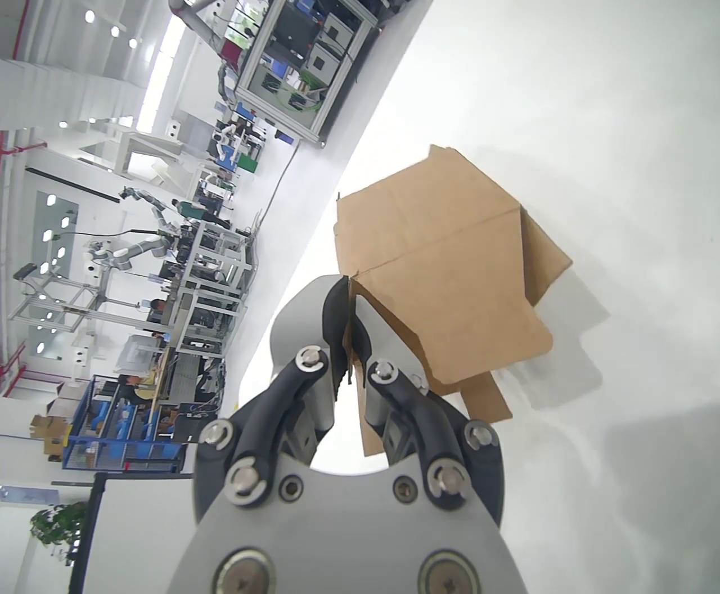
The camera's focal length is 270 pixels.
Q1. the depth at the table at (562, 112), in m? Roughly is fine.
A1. 0.16 metres.

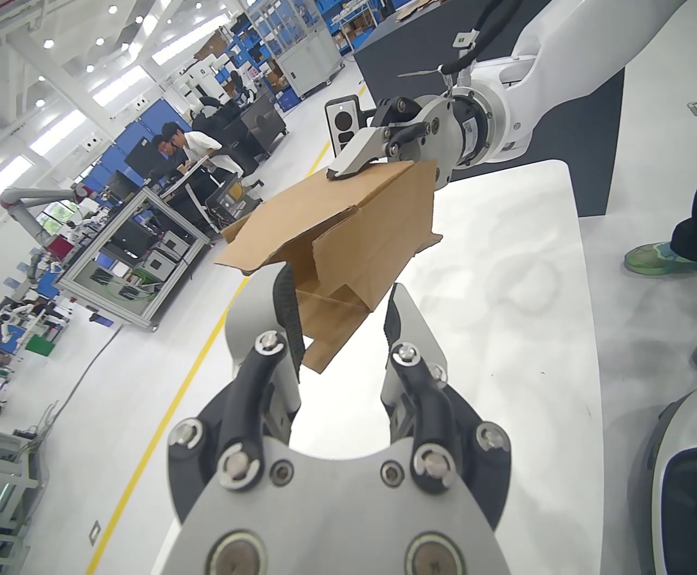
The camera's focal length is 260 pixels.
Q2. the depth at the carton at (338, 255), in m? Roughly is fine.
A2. 0.14 metres.

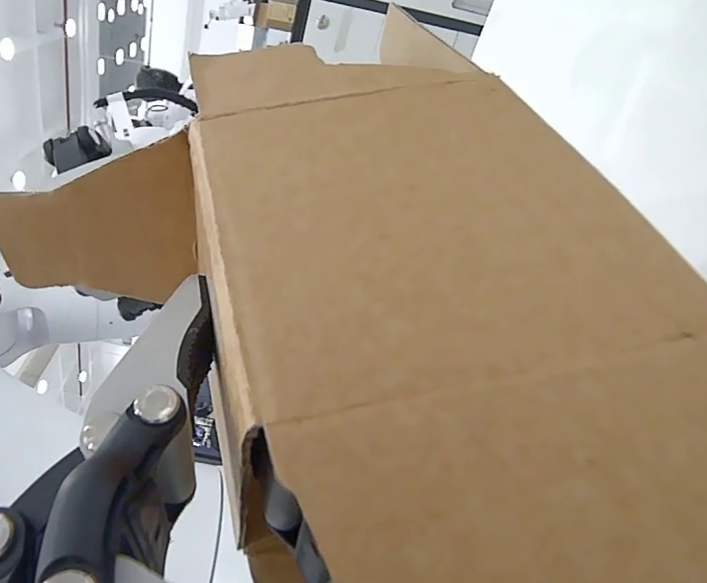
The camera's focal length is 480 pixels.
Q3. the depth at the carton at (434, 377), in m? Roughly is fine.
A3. 0.08 metres.

